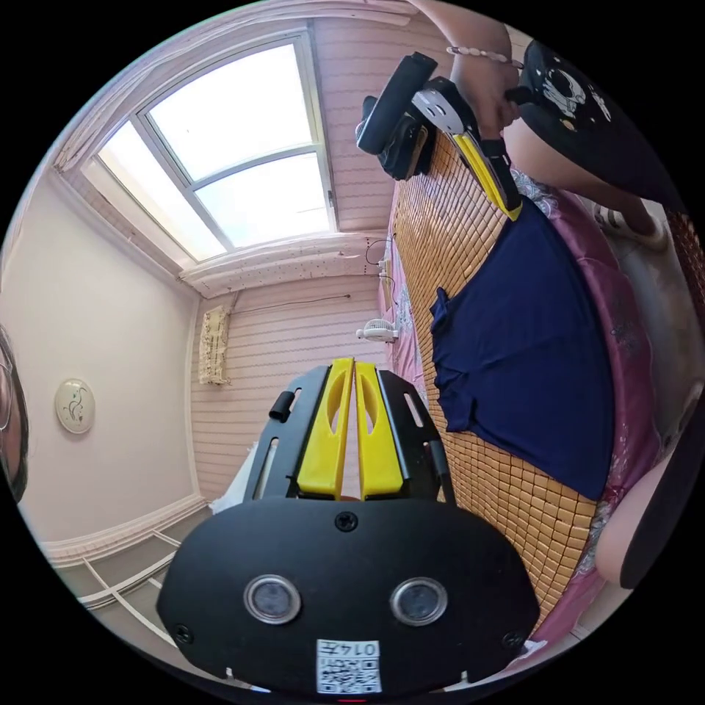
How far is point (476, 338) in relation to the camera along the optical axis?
19.34 inches

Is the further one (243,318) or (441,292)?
(243,318)

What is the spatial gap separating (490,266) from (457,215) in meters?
0.216

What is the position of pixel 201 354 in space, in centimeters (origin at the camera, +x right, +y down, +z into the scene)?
(-205.4, -7.1, 226.7)

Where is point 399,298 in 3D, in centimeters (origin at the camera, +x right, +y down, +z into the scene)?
(29.8, -42.8, 138.8)

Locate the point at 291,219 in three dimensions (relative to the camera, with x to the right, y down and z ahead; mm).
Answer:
(-706, -1489, 1839)

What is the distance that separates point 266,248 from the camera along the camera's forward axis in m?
1.926

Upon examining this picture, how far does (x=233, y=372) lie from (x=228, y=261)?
1391 mm

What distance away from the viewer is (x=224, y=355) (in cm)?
236.6

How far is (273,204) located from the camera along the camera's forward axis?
1.606 m

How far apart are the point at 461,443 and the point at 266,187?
2.353 m

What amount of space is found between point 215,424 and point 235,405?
439 millimetres

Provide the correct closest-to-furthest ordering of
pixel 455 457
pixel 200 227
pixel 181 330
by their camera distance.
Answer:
1. pixel 455 457
2. pixel 200 227
3. pixel 181 330

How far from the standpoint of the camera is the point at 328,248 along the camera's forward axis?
1986mm

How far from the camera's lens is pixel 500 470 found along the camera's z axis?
1.281 ft

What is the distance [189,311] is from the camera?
2514 mm

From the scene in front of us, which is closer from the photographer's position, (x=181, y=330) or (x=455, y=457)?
(x=455, y=457)

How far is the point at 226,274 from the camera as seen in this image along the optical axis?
2.175m

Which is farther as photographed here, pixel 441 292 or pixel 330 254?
pixel 330 254

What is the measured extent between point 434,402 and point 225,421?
255.2 centimetres

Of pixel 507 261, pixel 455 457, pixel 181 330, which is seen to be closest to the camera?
pixel 507 261

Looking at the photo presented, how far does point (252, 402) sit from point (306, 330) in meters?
1.123

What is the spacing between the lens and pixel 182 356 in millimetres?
2348
